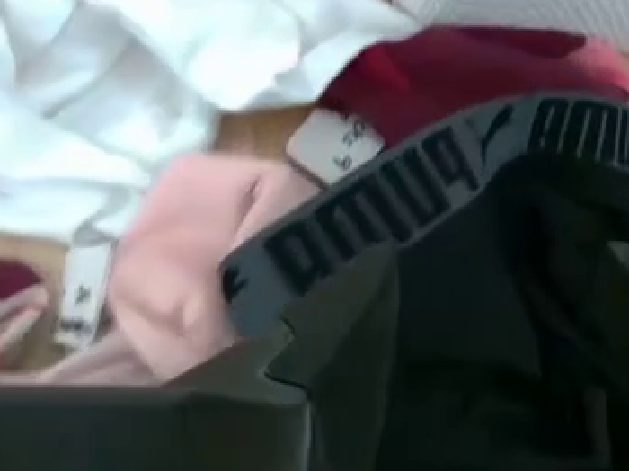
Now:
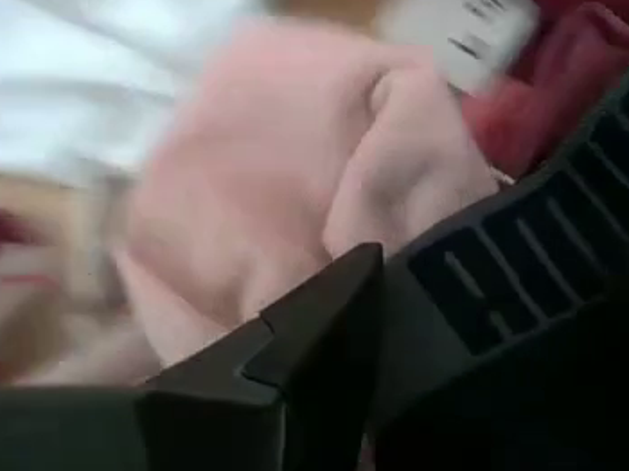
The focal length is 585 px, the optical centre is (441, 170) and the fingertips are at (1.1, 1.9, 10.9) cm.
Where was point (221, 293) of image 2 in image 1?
[170, 317]
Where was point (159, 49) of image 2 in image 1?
[145, 161]
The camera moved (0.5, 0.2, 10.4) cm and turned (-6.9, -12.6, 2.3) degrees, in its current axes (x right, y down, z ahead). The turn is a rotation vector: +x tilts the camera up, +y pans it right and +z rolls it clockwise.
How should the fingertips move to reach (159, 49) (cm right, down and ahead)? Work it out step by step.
In image 1: (145, 161)
Lens distortion: small
With the camera's turn undone = (145, 161) rotated by (6.9, 12.6, -2.3) degrees = (290, 102)
Disparity in x = 290 - 159 = 131 px
Pixels from centre = 290 - 441 = -151 px
Depth = (focal length * move right - pixels from centre * move ahead) / disparity = (585 * 0.5 - (-151) * 10.4) / 131 = (292.5 - (-1570.4)) / 131 = 1862.9 / 131 = 14.2 cm
Right of the camera = (x - centre x) * depth / focal length = (159 - 441) * 14.2 / 585 = -6.8 cm
Down from the camera = (y - centre y) * depth / focal length = (49 - 170) * 14.2 / 585 = -2.9 cm
Offset = (right, down, depth) - fingertips = (-6.8, -2.9, 14.2) - (1.1, 1.9, 10.9) = (-7.9, -4.8, 3.3) cm
Would closing now pinch that exact spot? no
